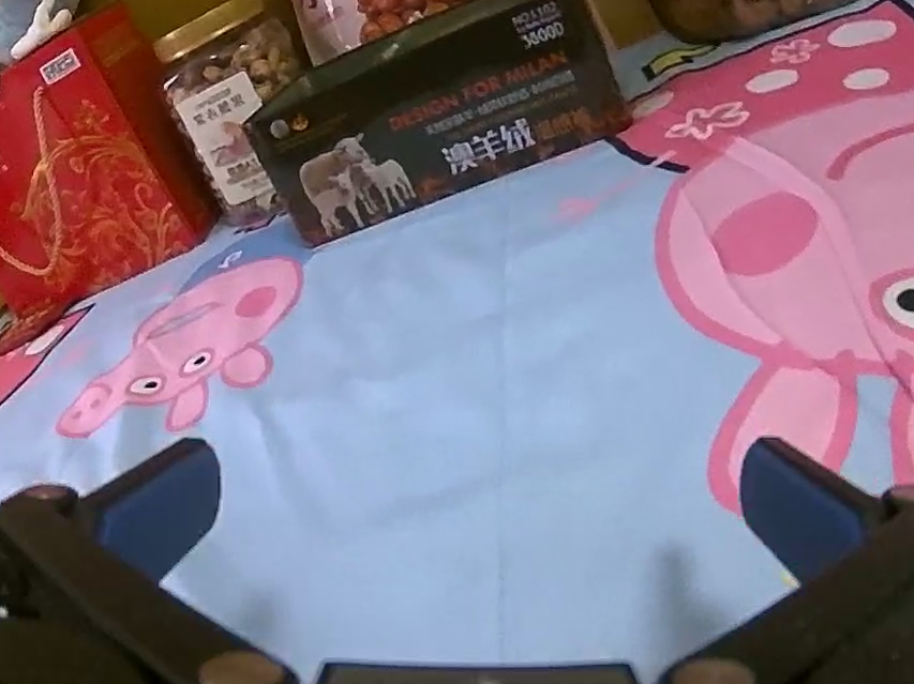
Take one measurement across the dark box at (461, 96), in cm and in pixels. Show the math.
Actual size ≈ 19.6 cm
Edges: (267, 171), (602, 43)
Size in pixels = sqrt((602 - 267)^2 + (171 - 43)^2) = 359 px
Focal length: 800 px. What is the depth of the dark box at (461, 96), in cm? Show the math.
Depth = focal length * actual size / size in pixels = 800 * 19.6 / 359 = 43.7 cm
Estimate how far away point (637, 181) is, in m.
0.35
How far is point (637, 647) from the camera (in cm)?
16.7
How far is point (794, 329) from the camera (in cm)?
22.8
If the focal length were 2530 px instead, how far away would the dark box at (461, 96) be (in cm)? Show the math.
Depth = focal length * actual size / size in pixels = 2530 * 19.6 / 359 = 138.1 cm
